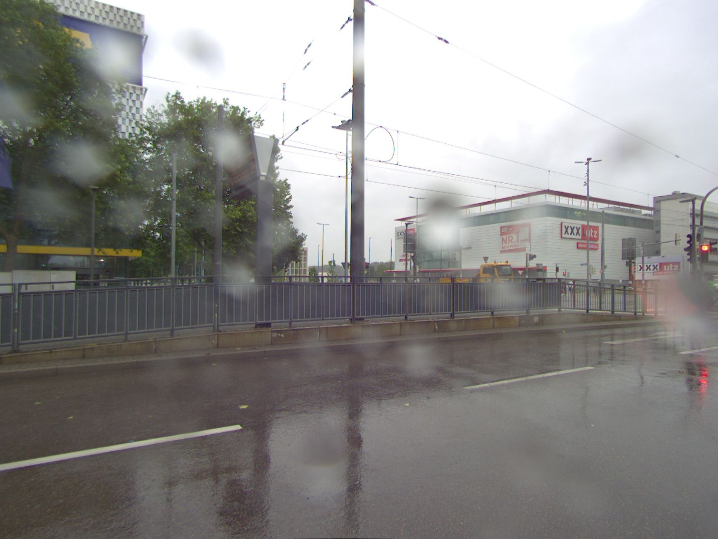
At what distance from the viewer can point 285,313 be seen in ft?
27.6

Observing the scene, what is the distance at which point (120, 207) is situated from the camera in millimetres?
30587

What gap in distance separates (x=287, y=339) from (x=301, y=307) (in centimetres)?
71

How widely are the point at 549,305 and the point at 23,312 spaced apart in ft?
44.3

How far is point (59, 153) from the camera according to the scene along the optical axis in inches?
1271

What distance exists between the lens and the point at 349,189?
9.76 metres

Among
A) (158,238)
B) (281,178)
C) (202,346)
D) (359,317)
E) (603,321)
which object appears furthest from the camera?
(281,178)

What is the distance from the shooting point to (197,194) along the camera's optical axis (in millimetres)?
34618

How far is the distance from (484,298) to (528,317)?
1.69 meters

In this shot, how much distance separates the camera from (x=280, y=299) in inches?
330

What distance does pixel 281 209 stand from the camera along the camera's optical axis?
131 feet

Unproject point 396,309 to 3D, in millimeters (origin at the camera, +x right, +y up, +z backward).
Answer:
(843, -850, -9862)

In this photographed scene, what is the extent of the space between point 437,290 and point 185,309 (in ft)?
19.0

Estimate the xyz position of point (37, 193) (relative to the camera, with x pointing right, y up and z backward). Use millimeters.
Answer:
(-23775, 5408, -32067)

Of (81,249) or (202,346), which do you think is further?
(81,249)

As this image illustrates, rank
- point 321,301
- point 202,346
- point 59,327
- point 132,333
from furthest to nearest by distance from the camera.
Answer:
point 321,301 > point 202,346 > point 132,333 > point 59,327

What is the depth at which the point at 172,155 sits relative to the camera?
7.53 m

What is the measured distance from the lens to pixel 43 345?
6268 millimetres

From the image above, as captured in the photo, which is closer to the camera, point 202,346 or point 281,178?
point 202,346

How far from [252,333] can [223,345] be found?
57cm

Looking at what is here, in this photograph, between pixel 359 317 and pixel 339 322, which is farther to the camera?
pixel 359 317

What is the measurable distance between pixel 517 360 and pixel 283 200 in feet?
106

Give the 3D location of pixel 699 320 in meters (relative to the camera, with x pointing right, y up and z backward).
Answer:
(13.69, -1.99, -18.17)
